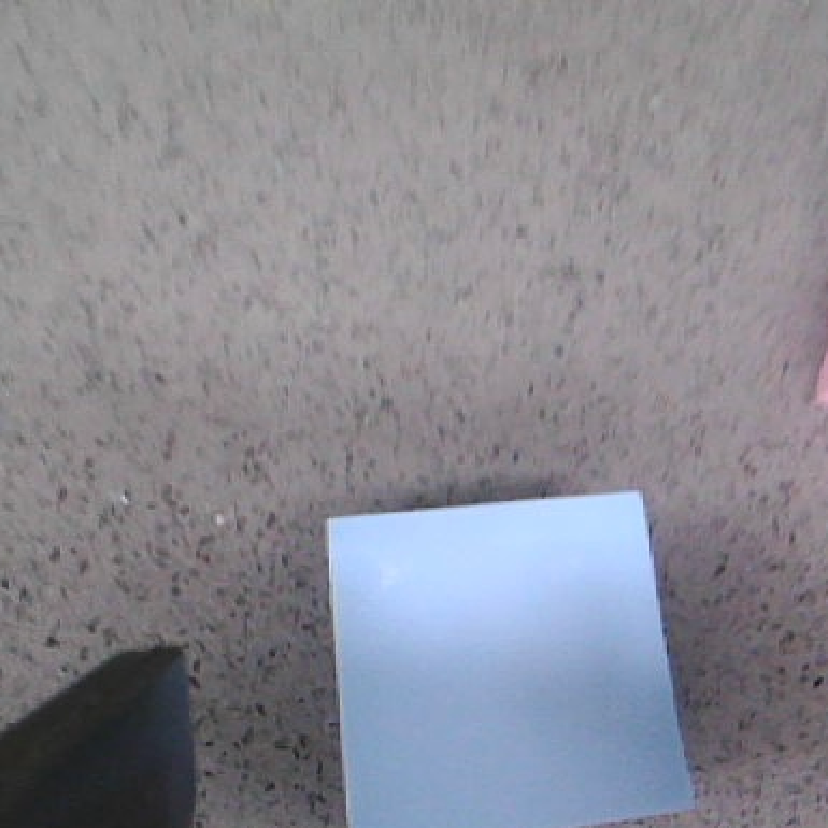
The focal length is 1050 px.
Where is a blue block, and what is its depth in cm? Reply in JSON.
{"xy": [504, 667], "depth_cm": 19.2}
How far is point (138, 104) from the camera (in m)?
0.28
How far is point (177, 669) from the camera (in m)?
0.10
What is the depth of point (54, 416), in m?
0.25
